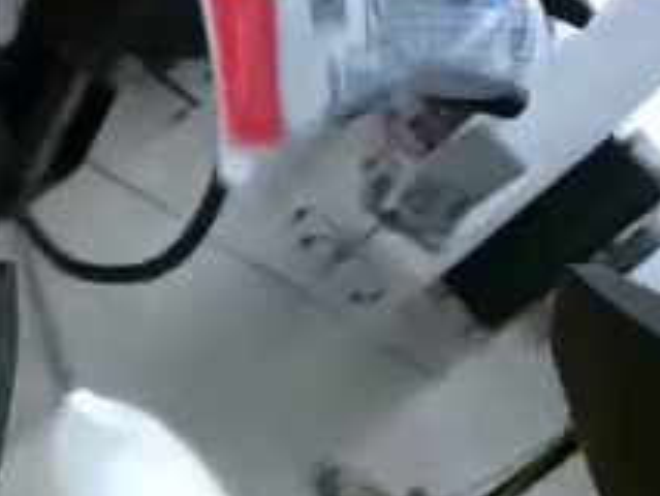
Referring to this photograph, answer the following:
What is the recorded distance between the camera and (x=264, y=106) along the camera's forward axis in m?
0.108

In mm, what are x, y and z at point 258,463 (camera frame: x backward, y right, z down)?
(-3314, -241, 683)

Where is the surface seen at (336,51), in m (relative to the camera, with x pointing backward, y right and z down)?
(-0.114, 0.000, -0.022)

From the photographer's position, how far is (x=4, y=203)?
0.201 meters

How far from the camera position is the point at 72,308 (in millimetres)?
2924

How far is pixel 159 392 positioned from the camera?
306.5 cm

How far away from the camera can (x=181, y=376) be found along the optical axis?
3.259 meters

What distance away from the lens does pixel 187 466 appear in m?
0.391

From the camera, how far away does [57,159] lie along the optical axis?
0.710 feet

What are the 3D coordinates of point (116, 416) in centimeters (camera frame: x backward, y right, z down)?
(-37.2, -8.0, 6.2)

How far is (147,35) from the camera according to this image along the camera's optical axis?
0.186 meters

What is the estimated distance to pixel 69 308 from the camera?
2906mm
